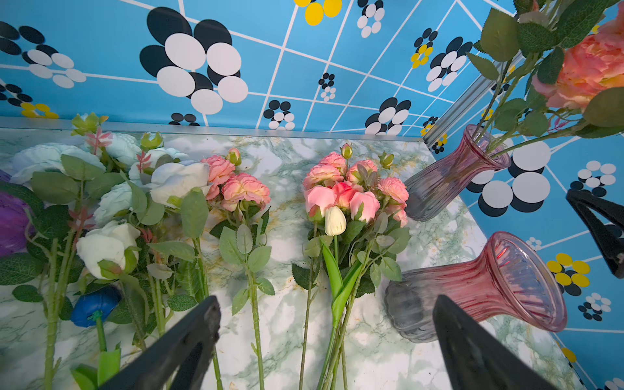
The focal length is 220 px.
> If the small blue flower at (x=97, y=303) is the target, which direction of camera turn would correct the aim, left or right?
left
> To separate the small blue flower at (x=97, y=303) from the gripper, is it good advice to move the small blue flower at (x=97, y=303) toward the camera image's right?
no
